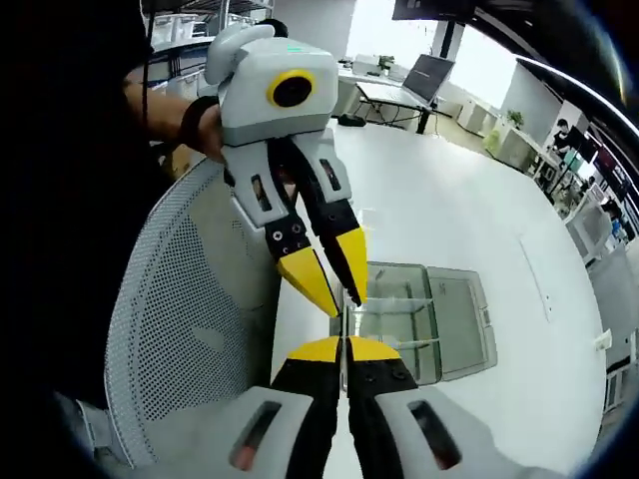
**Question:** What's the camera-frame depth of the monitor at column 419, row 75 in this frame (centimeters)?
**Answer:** 68.4

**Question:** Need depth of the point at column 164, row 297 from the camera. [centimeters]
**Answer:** 15.2

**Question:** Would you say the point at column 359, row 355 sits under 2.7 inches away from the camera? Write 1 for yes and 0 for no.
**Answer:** 0

